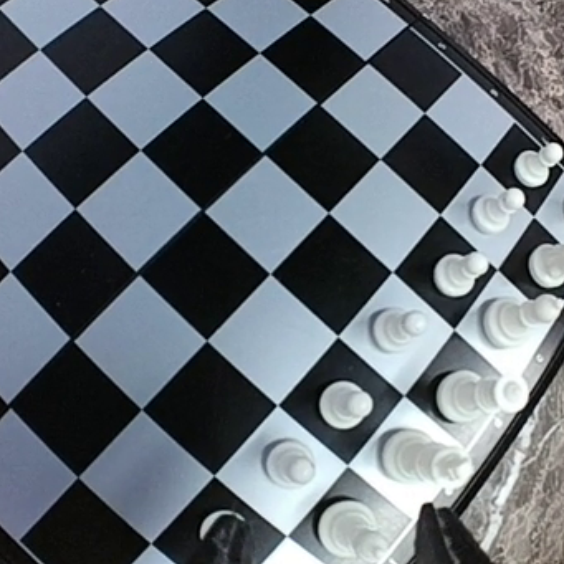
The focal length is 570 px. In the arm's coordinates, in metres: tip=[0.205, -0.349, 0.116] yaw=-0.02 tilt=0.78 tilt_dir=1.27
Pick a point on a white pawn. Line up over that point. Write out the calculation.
White pawn: pixel (490, 212)
Where the gripper would land: (264, 486)
Error right in the image ≈ 0.085 m
Error up in the image ≈ 0.098 m
Image right, in the arm's axes = (cos(yaw), sin(yaw)) = (cos(-0.02), sin(-0.02)) = (1.000, -0.020)
Image up, in the arm's axes = (-sin(yaw), cos(yaw)) = (0.020, 1.000)
Move = error right × image right + error up × image up = 0.085 × (1.000, -0.020) + 0.098 × (0.020, 1.000) = (0.087, 0.096) m
New position = tip + move = (0.205, -0.349) + (0.087, 0.096) = (0.292, -0.253) m
Distance to move = √(0.087² + 0.096²) = 0.130 m
Lined up before moving (within 0.02 m)? 0.130 ≥ 0.02, so no
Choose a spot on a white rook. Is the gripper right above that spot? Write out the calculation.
White rook: pixel (508, 320)
Where the gripper would land: (264, 486)
Error right in the image ≈ 0.087 m
Error up in the image ≈ 0.055 m
Image right, in the arm's axes = (cos(yaw), sin(yaw)) = (cos(-0.02), sin(-0.02)) = (1.000, -0.020)
Image up, in the arm's axes = (-sin(yaw), cos(yaw)) = (0.020, 1.000)
Move = error right × image right + error up × image up = 0.087 × (1.000, -0.020) + 0.055 × (0.020, 1.000) = (0.088, 0.053) m
New position = tip + move = (0.205, -0.349) + (0.088, 0.053) = (0.293, -0.296) m
Distance to move = √(0.088² + 0.053²) = 0.103 m
Lined up (within 0.02 m)? 0.103 ≥ 0.02, so no
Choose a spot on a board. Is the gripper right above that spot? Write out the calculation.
Board: pixel (118, 220)
Where the gripper would land: (264, 486)
Error right in the image ≈ -0.052 m
Error up in the image ≈ 0.087 m
Image right, in the arm's axes = (cos(yaw), sin(yaw)) = (cos(-0.02), sin(-0.02)) = (1.000, -0.020)
Image up, in the arm's axes = (-sin(yaw), cos(yaw)) = (0.020, 1.000)
Move = error right × image right + error up × image up = -0.052 × (1.000, -0.020) + 0.087 × (0.020, 1.000) = (-0.050, 0.088) m
New position = tip + move = (0.205, -0.349) + (-0.050, 0.088) = (0.155, -0.261) m
Distance to move = √((-0.050)² + 0.088²) = 0.101 m
Lined up (within 0.02 m)? 0.101 ≥ 0.02, so no
